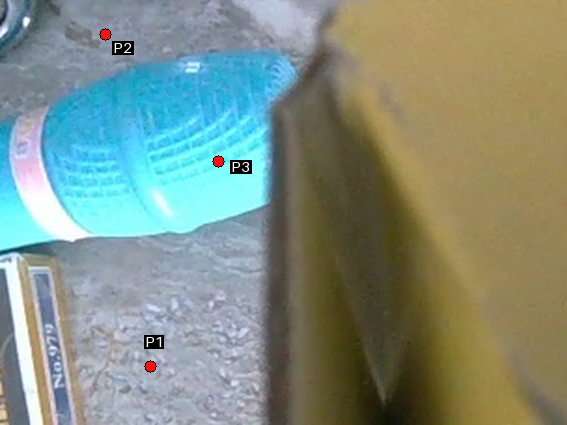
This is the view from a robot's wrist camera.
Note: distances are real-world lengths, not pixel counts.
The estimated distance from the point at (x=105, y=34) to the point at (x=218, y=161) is 3 in.
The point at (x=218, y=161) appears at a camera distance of 7 in.
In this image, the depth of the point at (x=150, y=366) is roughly 9 in.
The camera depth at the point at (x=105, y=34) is 9 in.
